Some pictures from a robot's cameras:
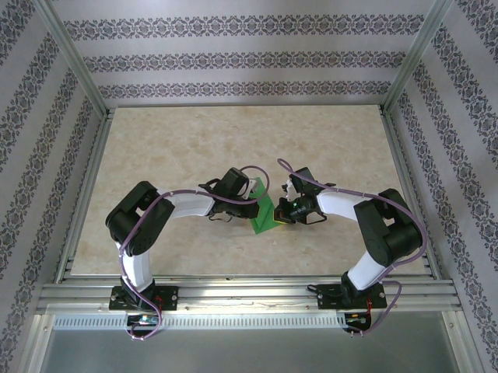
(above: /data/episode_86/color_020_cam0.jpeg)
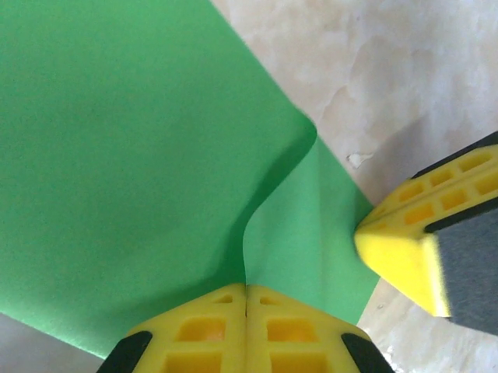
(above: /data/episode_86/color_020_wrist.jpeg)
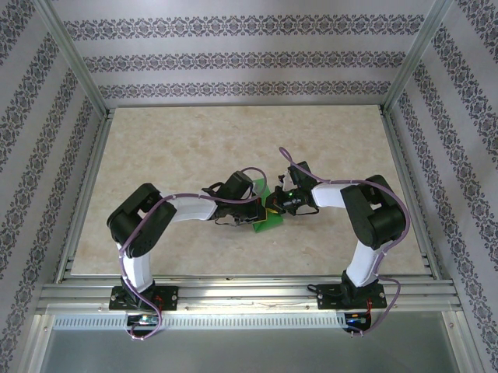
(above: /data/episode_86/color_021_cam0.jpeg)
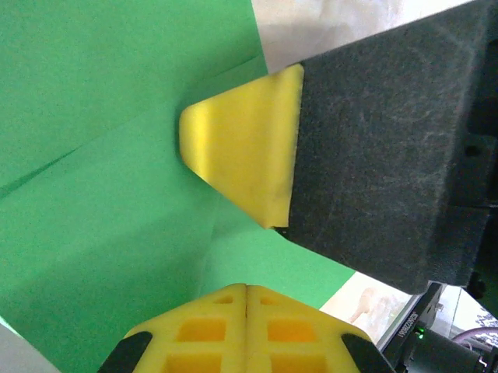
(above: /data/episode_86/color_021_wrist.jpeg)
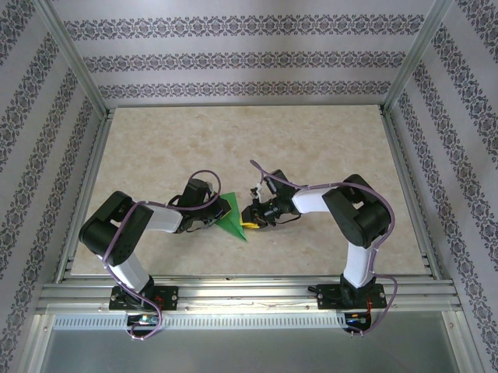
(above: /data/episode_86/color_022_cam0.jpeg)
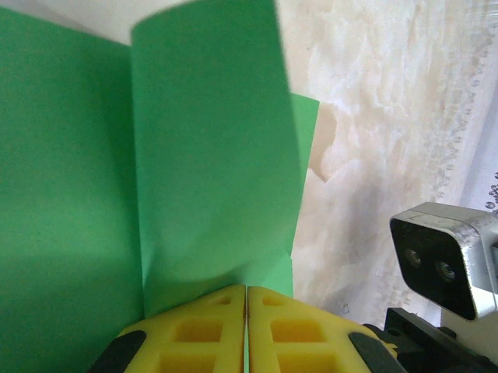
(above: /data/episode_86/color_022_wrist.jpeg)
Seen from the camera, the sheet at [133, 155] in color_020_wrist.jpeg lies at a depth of 84 millimetres.
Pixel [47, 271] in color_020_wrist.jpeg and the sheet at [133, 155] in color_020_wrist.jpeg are 36 millimetres apart.
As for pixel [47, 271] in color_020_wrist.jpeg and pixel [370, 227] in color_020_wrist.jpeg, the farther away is pixel [370, 227] in color_020_wrist.jpeg.
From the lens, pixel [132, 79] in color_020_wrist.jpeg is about 83 millimetres away.
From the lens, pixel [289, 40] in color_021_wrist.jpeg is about 108 millimetres away.
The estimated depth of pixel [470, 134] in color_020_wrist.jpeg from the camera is 182 millimetres.
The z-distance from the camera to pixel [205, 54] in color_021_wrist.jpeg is 86 millimetres.
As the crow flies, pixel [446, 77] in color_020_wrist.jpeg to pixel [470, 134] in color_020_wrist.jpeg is 41 millimetres.
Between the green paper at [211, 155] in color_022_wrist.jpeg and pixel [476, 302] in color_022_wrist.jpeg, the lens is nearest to the green paper at [211, 155] in color_022_wrist.jpeg.
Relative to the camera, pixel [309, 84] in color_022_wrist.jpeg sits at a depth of 99 millimetres.
